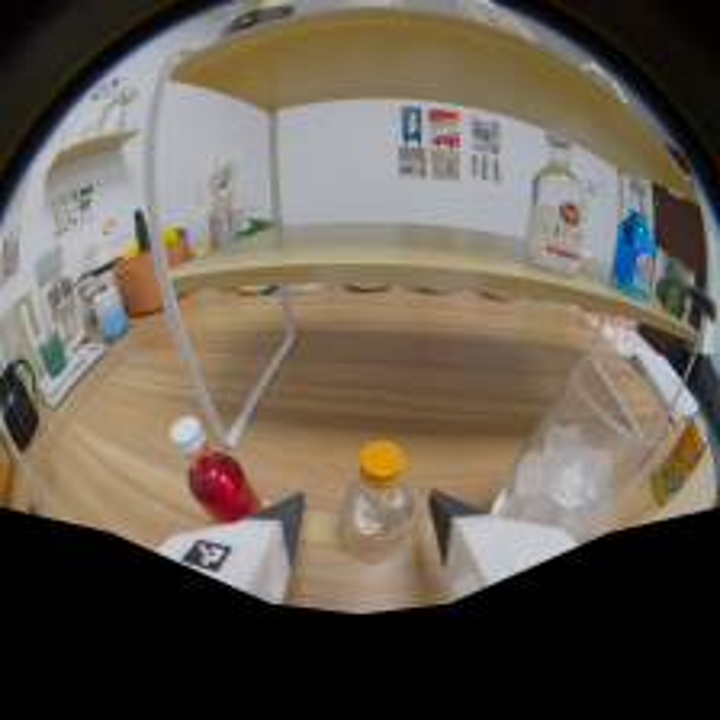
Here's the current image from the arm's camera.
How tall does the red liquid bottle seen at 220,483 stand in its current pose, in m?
~0.097 m
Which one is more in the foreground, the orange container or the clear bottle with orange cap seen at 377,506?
the clear bottle with orange cap
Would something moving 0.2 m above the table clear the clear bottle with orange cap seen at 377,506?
yes
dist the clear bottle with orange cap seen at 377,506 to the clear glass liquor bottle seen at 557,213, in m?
~0.180 m
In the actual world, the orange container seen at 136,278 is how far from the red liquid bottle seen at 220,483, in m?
~0.588 m
